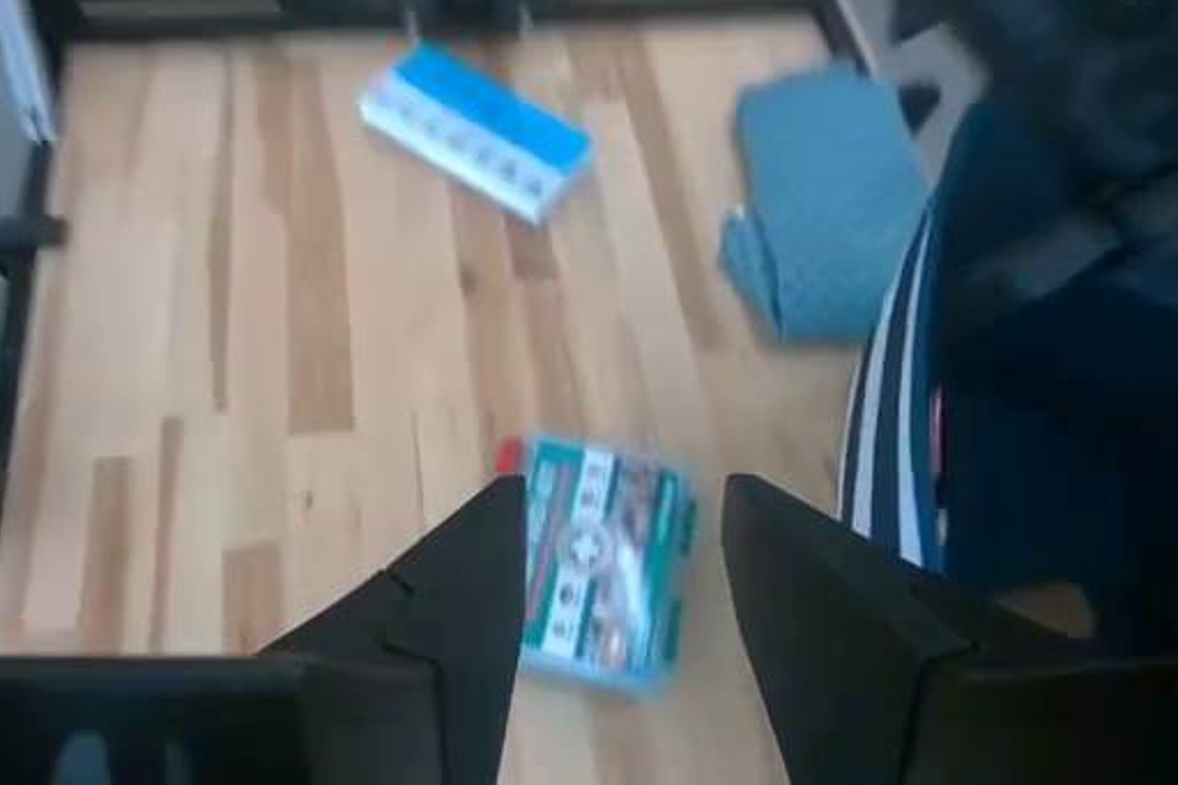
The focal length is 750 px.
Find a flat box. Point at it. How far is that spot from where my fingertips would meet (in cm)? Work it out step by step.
Where the fingertips would meet: at (625, 502), depth ≈ 10.9 cm
Flat box: at (599, 560), depth ≈ 46.8 cm
Forward = object depth − fingertip depth = 46.8 − 10.9 = 35.9 cm
Right of the fingertips ≈ 1.9 cm
Down from the fingertips ≈ 9.7 cm
Distance = √(forward² + right² + down²) = √(35.9² + 1.9² + 9.7²) = 37.2 cm
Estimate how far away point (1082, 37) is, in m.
0.287
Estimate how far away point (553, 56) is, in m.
0.726
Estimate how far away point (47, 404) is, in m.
0.529
